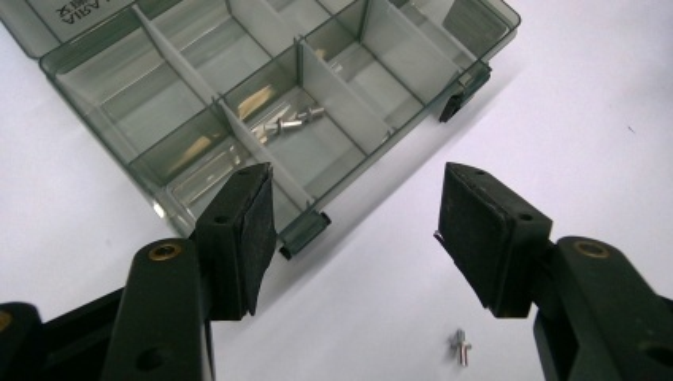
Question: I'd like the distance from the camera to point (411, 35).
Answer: 17.5cm

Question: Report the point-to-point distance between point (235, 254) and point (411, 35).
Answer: 15.0cm

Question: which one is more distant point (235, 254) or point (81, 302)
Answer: point (81, 302)

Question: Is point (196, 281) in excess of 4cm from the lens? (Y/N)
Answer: Y

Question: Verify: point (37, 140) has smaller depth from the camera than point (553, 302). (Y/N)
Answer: N

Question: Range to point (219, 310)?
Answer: 7.7cm

